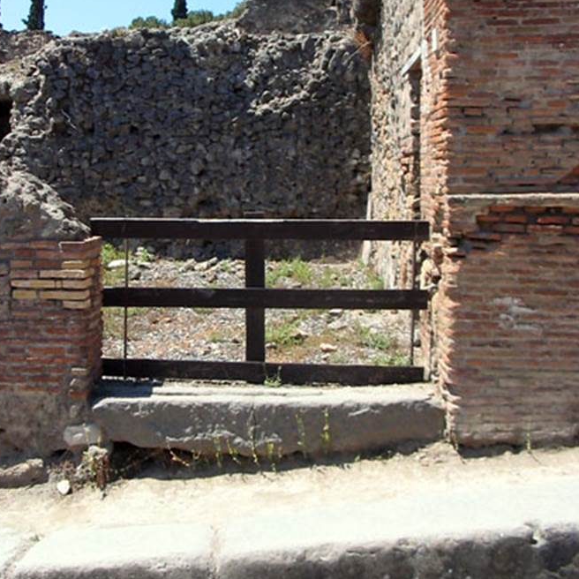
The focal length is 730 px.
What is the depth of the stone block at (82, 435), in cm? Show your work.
Endpoints: (62, 435), (102, 435)
Actual size ~ 24.9 cm
Size in pixels = 102 - 62 = 40 px
Depth = focal length * actual size / size in pixels = 730 * 24.9 / 40 = 454.4 cm
